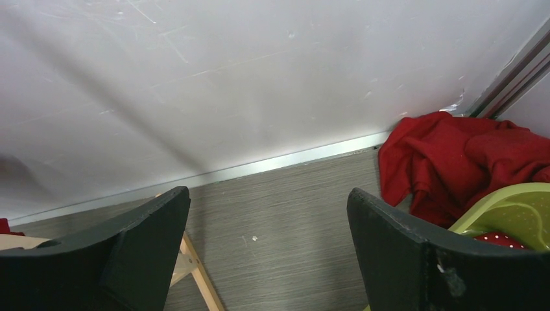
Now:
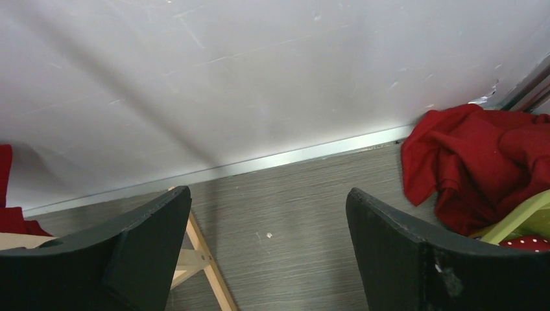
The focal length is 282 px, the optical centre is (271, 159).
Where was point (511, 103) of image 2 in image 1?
[477, 110]
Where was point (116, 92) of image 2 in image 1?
[105, 103]
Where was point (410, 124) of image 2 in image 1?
[386, 130]
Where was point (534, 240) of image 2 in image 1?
[496, 236]
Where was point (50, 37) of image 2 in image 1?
[42, 54]
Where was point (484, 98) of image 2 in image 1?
[454, 105]
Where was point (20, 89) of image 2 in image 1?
[11, 101]
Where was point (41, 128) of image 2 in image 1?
[30, 138]
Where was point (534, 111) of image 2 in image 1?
[498, 118]
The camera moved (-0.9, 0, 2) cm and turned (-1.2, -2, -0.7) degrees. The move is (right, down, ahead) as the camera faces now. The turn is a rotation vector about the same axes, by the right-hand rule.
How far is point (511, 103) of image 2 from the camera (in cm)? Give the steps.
Match in image 1: (477, 110)
Lens distortion: small
With the camera's turn undone = (477, 110) rotated by (1.2, 2, 0.7) degrees = (494, 105)
Shift in x = 494 - 511 = -17 px
Pixels from centre = 494 - 271 = 223 px
Depth = (focal length × move right - pixels from centre × move ahead) / shift = (282 × (-0.9) - 223 × 2) / (-17) = (-253.8 - 446) / (-17) = -699.8 / (-17) = 41.2 cm
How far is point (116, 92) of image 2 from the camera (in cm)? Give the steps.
Match in image 1: (105, 103)
Lens distortion: small
With the camera's turn undone = (105, 103) rotated by (1.2, 2, 0.7) degrees = (118, 96)
Shift in y = 96 - 92 = 4 px, too small to triangulate
Depth ≈ 28.9 cm
